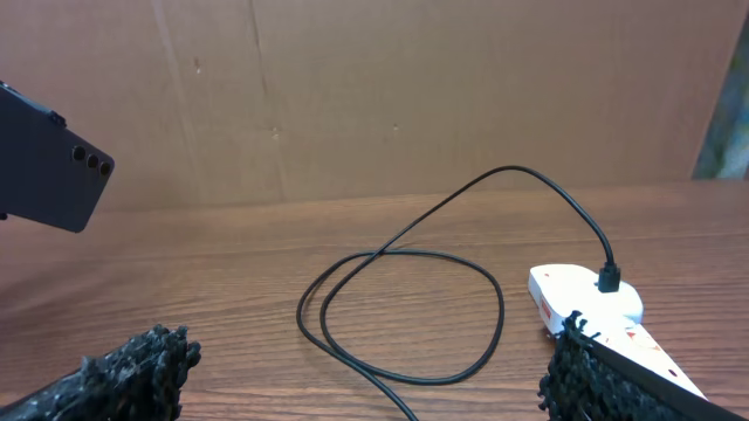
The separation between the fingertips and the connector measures 269 millimeters.
